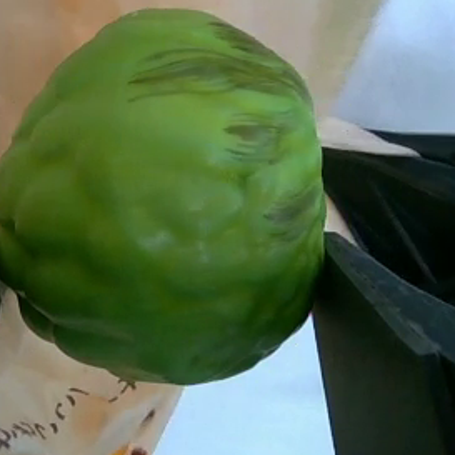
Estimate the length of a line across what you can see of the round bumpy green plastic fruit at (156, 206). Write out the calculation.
Physical size ≈ 7.3 cm
Endpoints: (156, 10), (156, 380)
Apparent size = 380 − 10 = 370 px
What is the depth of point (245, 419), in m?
0.379
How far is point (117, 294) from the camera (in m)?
0.113
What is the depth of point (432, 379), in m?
0.077
